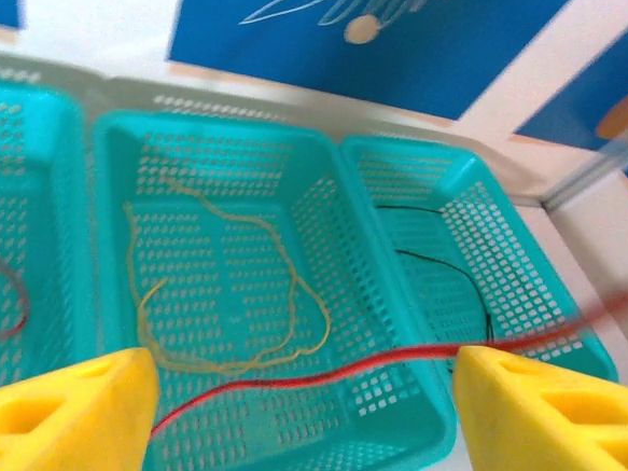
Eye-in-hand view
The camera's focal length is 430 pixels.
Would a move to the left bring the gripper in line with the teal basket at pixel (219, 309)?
Yep
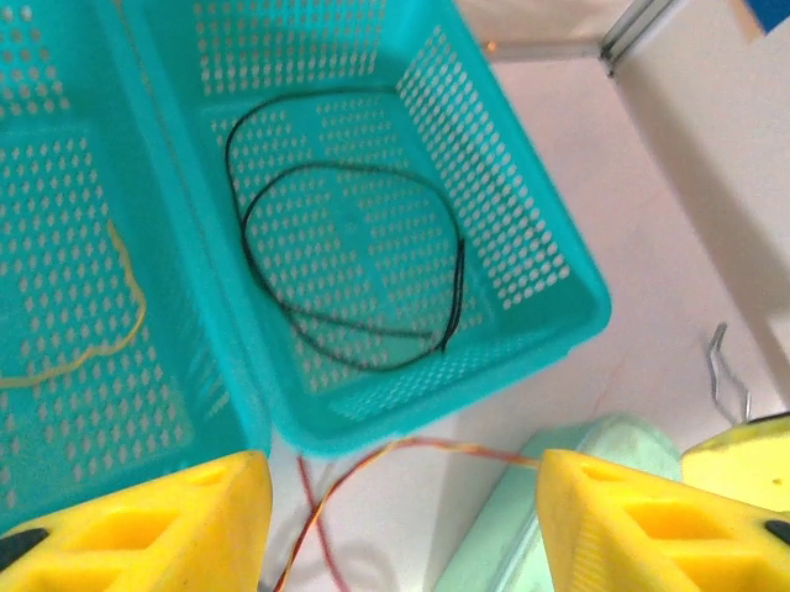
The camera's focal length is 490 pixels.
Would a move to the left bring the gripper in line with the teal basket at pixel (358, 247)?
Yep
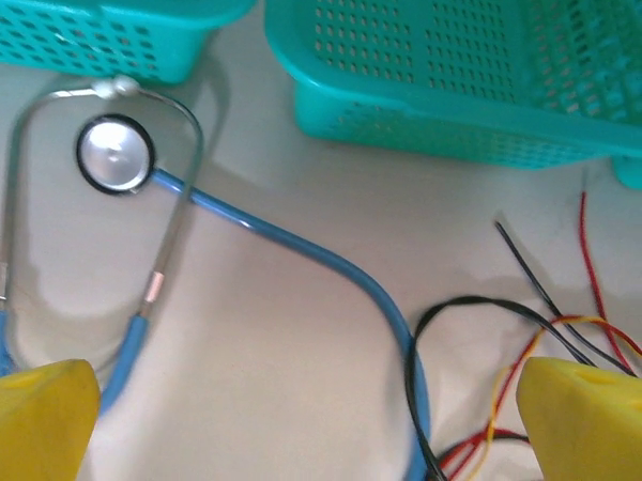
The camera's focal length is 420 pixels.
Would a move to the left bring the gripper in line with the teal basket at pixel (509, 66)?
Nope
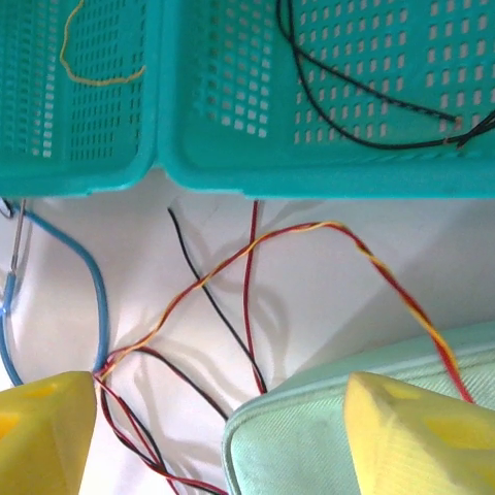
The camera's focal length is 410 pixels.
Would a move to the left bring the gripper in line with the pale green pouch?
Nope
